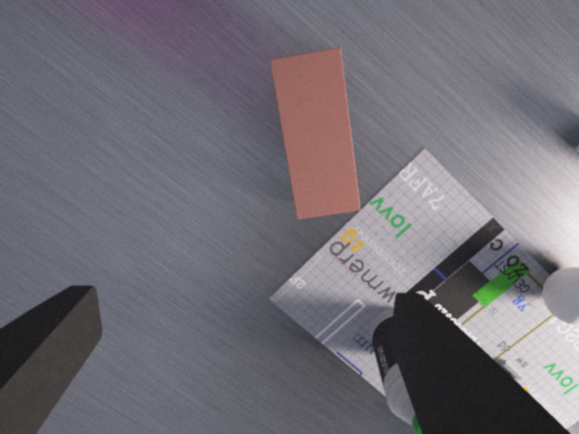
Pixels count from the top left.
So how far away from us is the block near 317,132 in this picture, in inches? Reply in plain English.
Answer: From the lens, the block near 317,132 is about 14.1 in away.
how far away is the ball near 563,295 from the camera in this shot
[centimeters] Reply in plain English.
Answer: The depth of the ball near 563,295 is 40.2 cm.
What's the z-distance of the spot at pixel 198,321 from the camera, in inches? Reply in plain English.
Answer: Measured from the camera, the spot at pixel 198,321 is 18.7 in away.
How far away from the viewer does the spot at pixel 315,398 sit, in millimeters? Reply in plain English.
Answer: Seen from the camera, the spot at pixel 315,398 lies at a depth of 502 mm.
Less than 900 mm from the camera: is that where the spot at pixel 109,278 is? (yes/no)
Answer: Yes
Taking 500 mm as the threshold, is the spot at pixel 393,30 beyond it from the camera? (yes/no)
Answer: No
